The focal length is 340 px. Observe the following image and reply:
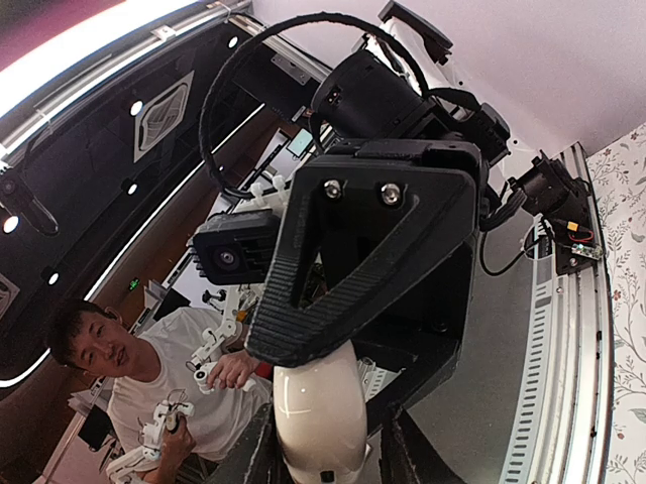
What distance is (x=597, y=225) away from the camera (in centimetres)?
41.2

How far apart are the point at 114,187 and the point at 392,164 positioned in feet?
14.268

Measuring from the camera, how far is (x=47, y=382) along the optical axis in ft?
9.487

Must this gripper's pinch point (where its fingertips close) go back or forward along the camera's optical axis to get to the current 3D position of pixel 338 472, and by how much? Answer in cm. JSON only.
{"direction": "back", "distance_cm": 2.4}

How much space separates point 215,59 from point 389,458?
4.425 meters

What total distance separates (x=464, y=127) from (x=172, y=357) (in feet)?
3.097

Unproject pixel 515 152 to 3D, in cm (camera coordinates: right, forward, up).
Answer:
(25.9, 40.8, 11.9)

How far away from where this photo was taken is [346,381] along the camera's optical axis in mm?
76

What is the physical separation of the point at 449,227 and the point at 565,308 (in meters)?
0.432

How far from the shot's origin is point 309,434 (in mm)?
69

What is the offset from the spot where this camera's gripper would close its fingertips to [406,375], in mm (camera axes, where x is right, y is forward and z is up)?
(33, 42, -5)

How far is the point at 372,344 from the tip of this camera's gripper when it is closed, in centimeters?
6.0

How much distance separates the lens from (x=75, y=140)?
249.9 cm

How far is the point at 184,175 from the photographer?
15.061ft

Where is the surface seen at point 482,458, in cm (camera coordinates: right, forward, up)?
(20.7, 35.3, -28.4)

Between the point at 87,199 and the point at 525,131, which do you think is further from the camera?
the point at 87,199

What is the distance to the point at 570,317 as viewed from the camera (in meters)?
0.376

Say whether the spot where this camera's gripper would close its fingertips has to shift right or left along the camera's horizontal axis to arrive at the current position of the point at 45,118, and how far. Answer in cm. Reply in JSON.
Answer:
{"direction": "left", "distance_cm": 37.2}

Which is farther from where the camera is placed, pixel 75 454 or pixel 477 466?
pixel 75 454

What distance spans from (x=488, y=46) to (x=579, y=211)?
33.4 centimetres

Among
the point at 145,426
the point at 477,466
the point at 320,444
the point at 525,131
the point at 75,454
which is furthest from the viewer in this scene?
the point at 75,454

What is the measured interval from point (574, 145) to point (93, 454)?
3.821 metres

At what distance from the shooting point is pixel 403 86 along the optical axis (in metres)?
0.192

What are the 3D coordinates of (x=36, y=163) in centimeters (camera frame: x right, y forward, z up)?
(-246.2, 218.8, 65.5)

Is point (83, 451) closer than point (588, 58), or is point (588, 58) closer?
point (588, 58)

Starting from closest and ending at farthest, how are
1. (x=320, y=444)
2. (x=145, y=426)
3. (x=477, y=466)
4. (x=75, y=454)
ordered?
1. (x=320, y=444)
2. (x=477, y=466)
3. (x=145, y=426)
4. (x=75, y=454)

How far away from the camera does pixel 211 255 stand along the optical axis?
0.180 meters
